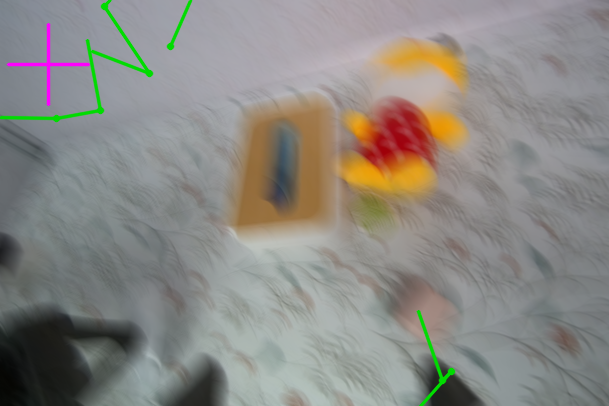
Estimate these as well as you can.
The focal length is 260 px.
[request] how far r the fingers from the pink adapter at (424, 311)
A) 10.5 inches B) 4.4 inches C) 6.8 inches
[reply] C)
